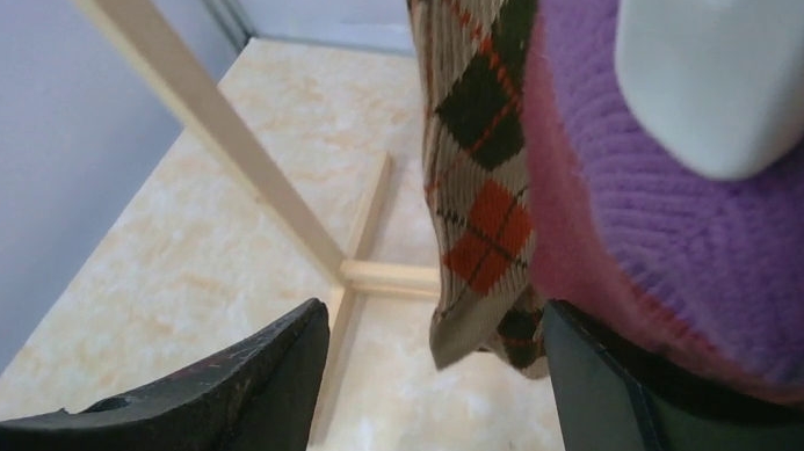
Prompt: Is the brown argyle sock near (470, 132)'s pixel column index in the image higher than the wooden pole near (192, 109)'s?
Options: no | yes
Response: yes

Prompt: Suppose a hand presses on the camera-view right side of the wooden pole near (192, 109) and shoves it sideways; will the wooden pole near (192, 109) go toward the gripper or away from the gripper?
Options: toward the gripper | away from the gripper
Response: away from the gripper

